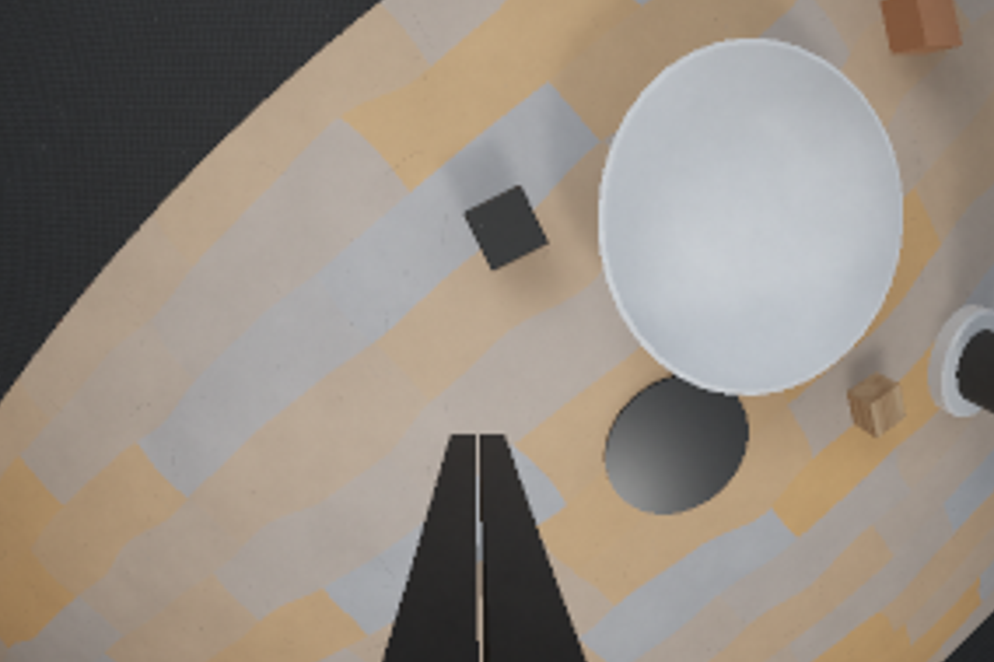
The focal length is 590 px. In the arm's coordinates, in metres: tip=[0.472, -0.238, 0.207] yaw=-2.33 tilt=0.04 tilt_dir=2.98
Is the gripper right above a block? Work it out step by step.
Block: pixel (505, 225)
Going straight down, the gripper lands at: (466, 280)
Error right in the picture ≈ 0.019 m
Error up in the picture ≈ 0.035 m
Picture right, in the arm's axes = (cos(yaw), sin(yaw)) = (cos(-2.33), sin(-2.33)) = (-0.688, -0.725)
Picture up, in the arm's axes = (-sin(yaw), cos(yaw)) = (0.725, -0.688)
Move = error right × picture right + error up × picture up = 0.019 × (-0.688, -0.725) + 0.035 × (0.725, -0.688) = (0.012, -0.038) m
Goal = tip + move = (0.472, -0.238) + (0.012, -0.038) = (0.484, -0.276) m
Length of the move = √(0.012² + (-0.038)²) = 0.040 m
Lined up (within 0.02 m)? 0.040 ≥ 0.02, so no
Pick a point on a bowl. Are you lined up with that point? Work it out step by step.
Bowl: pixel (750, 215)
Going straight down, the gripper lands at: (466, 280)
Error right in the picture ≈ 0.176 m
Error up in the picture ≈ 0.044 m
Picture right, in the arm's axes = (cos(yaw), sin(yaw)) = (cos(-2.33), sin(-2.33)) = (-0.688, -0.725)
Picture up, in the arm's axes = (-sin(yaw), cos(yaw)) = (0.725, -0.688)
Move = error right × picture right + error up × picture up = 0.176 × (-0.688, -0.725) + 0.044 × (0.725, -0.688) = (-0.089, -0.158) m
Goal = tip + move = (0.472, -0.238) + (-0.089, -0.158) = (0.383, -0.396) m
Length of the move = √((-0.089)² + (-0.158)²) = 0.181 m
Lined up (within 0.02 m)? 0.181 ≥ 0.02, so no
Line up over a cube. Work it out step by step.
Cube: pixel (922, 22)
Going straight down, the gripper lands at: (466, 280)
Error right in the picture ≈ 0.294 m
Error up in the picture ≈ 0.181 m
Picture right, in the arm's axes = (cos(yaw), sin(yaw)) = (cos(-2.33), sin(-2.33)) = (-0.688, -0.725)
Picture up, in the arm's axes = (-sin(yaw), cos(yaw)) = (0.725, -0.688)
Move = error right × picture right + error up × picture up = 0.294 × (-0.688, -0.725) + 0.181 × (0.725, -0.688) = (-0.071, -0.338) m
Goal = tip + move = (0.472, -0.238) + (-0.071, -0.338) = (0.401, -0.576) m
Length of the move = √((-0.071)² + (-0.338)²) = 0.345 m
Lined up already (within 0.02 m)? 0.345 ≥ 0.02, so no
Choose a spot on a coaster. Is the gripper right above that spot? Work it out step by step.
Coaster: pixel (677, 446)
Going straight down, the gripper lands at: (466, 280)
Error right in the picture ≈ 0.139 m
Error up in the picture ≈ -0.108 m
Picture right, in the arm's axes = (cos(yaw), sin(yaw)) = (cos(-2.33), sin(-2.33)) = (-0.688, -0.725)
Picture up, in the arm's axes = (-sin(yaw), cos(yaw)) = (0.725, -0.688)
Move = error right × picture right + error up × picture up = 0.139 × (-0.688, -0.725) + (-0.108) × (0.725, -0.688) = (-0.174, -0.026) m
Goal = tip + move = (0.472, -0.238) + (-0.174, -0.026) = (0.298, -0.264) m
Length of the move = √((-0.174)² + (-0.026)²) = 0.176 m
Lined up (within 0.02 m)? 0.176 ≥ 0.02, so no
